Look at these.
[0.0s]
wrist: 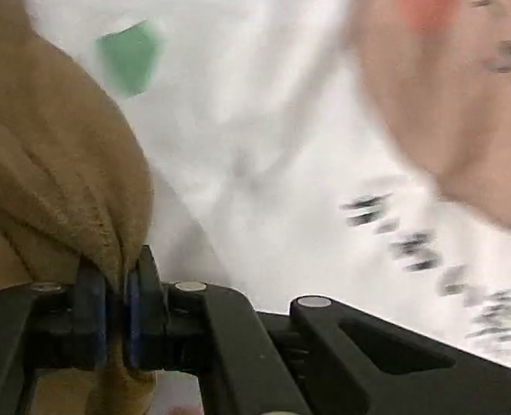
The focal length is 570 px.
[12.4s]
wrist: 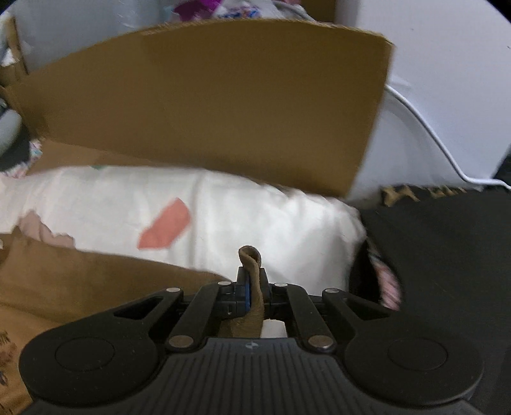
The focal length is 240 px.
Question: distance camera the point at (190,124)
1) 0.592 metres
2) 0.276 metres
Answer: 2) 0.276 metres

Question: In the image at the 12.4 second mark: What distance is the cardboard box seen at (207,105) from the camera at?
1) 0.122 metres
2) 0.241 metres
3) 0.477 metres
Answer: 2) 0.241 metres

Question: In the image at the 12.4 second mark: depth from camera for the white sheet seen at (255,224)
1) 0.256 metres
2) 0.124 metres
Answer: 1) 0.256 metres

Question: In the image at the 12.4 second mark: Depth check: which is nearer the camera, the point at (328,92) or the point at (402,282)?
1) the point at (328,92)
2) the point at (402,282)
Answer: 2) the point at (402,282)

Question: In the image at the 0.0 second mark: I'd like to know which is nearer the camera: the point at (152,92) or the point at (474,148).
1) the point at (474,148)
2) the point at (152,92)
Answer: 1) the point at (474,148)

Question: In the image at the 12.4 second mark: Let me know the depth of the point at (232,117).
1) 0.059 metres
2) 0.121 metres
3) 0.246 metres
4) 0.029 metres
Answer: 3) 0.246 metres

